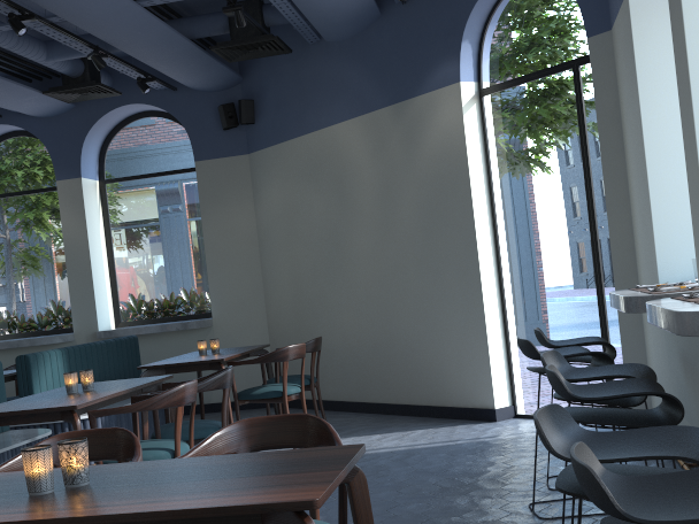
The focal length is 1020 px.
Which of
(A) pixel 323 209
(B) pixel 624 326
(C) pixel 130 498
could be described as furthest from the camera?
(A) pixel 323 209

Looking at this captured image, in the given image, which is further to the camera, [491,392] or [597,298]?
[491,392]

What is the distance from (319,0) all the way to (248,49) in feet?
4.87

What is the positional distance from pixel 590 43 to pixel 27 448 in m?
5.41

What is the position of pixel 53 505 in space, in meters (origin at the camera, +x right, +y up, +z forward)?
(-0.71, -0.58, 2.39)

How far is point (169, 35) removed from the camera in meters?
8.52

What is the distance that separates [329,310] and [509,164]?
8.49 feet

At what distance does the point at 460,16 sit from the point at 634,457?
20.5ft

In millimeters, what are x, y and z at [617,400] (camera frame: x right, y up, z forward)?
(990, -512, 3780)

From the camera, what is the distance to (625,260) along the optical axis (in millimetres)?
6889

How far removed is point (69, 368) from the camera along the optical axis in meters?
8.03

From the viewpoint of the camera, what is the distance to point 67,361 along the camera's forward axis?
800 centimetres

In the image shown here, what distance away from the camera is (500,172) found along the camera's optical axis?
807cm

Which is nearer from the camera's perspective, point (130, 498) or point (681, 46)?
point (130, 498)

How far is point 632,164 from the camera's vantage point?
6.47m

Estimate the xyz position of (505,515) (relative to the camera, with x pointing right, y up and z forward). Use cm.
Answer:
(76, -123, 494)

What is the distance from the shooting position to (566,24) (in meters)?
7.43

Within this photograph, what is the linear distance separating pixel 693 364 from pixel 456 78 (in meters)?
3.79

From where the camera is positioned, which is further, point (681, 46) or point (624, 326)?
point (624, 326)

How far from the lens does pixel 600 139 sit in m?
6.99

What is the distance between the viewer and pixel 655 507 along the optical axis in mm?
1853

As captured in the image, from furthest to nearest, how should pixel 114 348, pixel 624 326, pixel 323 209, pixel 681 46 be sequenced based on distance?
1. pixel 323 209
2. pixel 114 348
3. pixel 624 326
4. pixel 681 46

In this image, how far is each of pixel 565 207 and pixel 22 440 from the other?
163 inches
